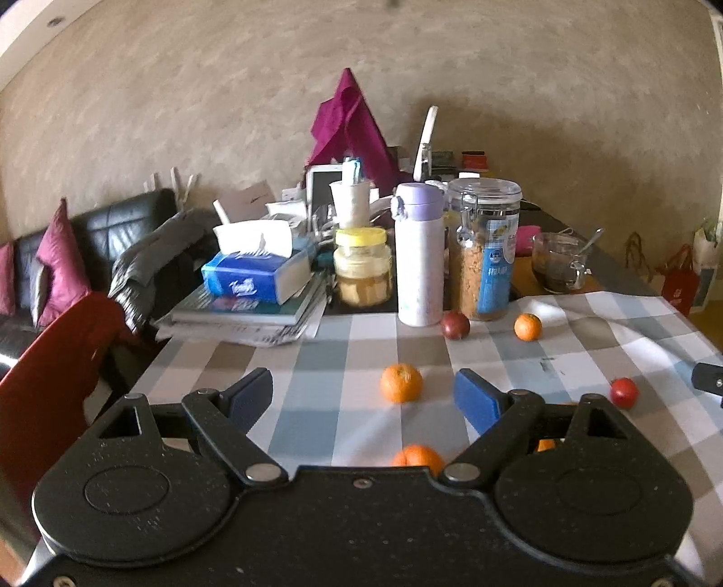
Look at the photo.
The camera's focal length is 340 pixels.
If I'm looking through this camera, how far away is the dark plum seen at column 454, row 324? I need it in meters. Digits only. 0.420
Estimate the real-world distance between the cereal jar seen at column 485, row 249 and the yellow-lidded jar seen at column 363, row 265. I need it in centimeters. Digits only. 17.7
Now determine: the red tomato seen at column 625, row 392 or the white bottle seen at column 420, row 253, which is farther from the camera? white bottle
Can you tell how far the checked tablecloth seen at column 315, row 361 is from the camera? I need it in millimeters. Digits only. 416
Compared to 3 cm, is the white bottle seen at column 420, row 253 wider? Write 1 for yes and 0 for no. 1
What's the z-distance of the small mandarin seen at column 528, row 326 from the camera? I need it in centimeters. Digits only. 40.3
